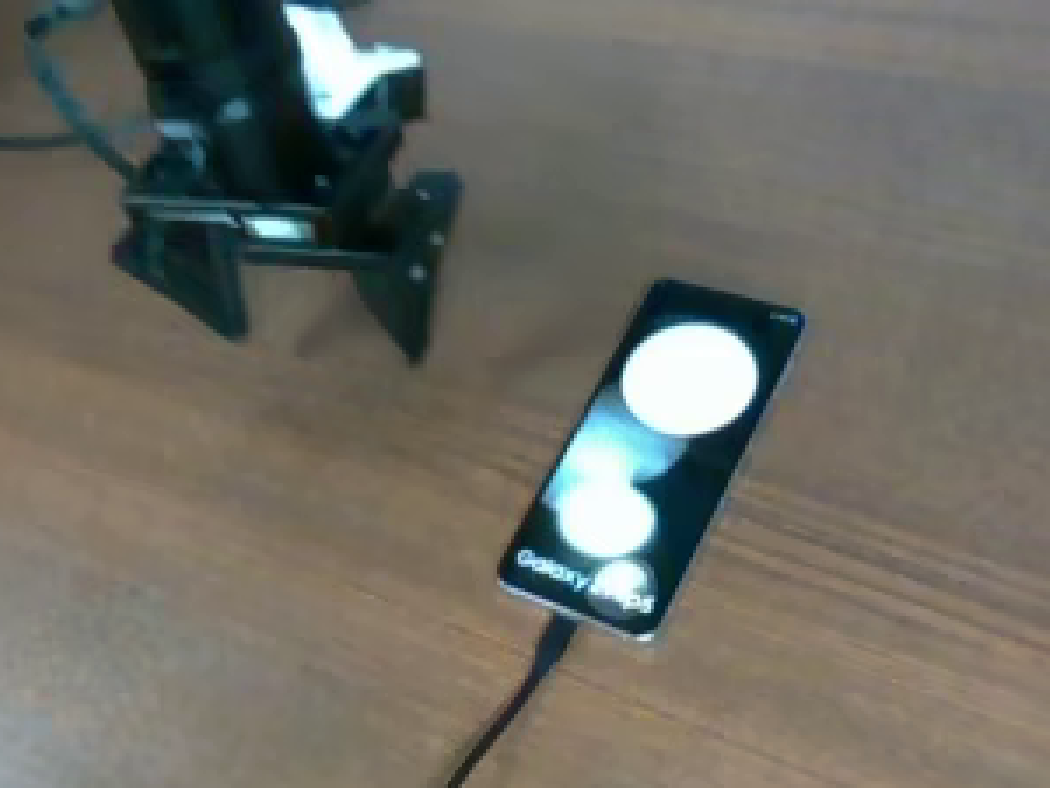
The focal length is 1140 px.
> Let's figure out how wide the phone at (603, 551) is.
6.7cm
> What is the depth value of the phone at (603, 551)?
46.3cm
